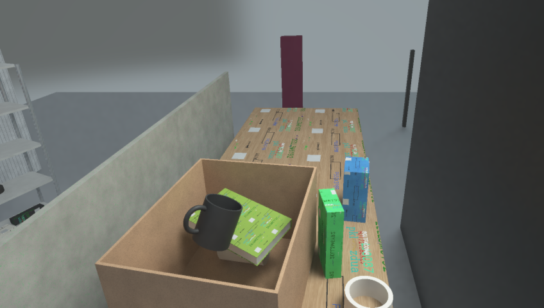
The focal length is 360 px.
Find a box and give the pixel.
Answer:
(355,188)

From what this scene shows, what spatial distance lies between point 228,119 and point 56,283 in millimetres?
1370

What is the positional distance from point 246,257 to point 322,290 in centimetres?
19.2

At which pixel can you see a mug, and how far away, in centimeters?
(214, 222), 67.8 centimeters

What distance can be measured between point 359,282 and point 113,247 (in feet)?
1.596

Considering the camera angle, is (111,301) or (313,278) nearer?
(111,301)

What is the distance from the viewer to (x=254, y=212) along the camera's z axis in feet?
2.699

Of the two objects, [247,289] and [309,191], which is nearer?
[247,289]

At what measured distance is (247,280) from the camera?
2.698 ft

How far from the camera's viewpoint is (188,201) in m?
0.863

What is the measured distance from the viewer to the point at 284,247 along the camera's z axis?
0.922 meters

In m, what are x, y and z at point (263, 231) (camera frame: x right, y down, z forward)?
(-0.017, 0.168, 0.773)

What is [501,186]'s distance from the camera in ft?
3.048

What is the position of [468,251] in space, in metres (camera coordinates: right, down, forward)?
(0.622, 0.309, 1.134)

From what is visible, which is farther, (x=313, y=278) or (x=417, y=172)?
(x=417, y=172)

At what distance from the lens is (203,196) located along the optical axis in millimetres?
943

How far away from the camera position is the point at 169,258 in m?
0.791

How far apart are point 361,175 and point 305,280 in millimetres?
320

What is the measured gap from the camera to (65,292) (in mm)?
809
